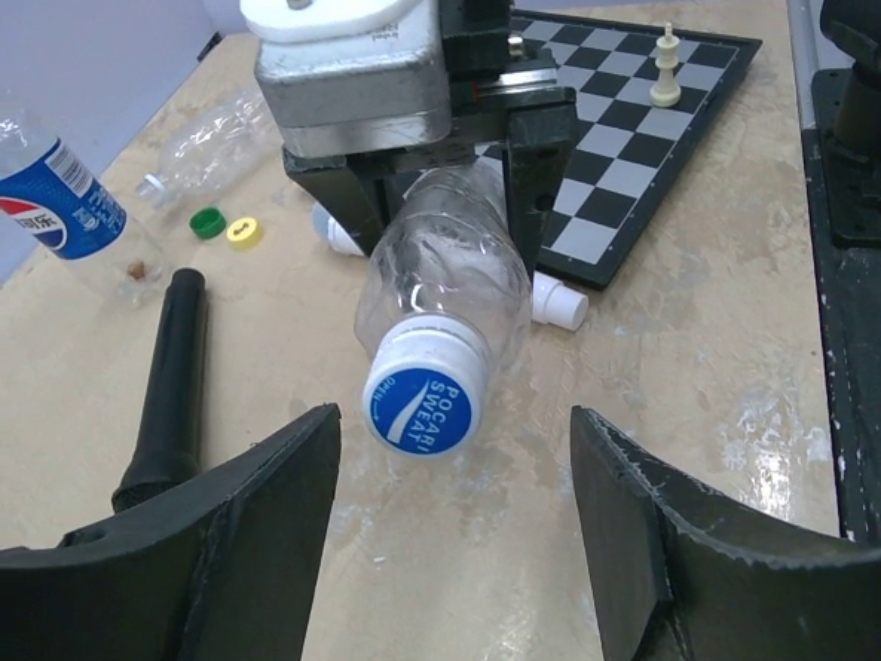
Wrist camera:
1. Please say which way the bottle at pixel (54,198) must be moved horizontally for it to be centred in this photo. Return JSON.
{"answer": "right"}
2. i want the bottle at pixel (54,198) where the yellow cap at pixel (245,233) is. how far left/right, up/down and forward/back in camera terms? Use inches. Use signs: + is left and down and forward. Return JSON.
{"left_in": -3.6, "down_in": 0.3, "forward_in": 4.2}
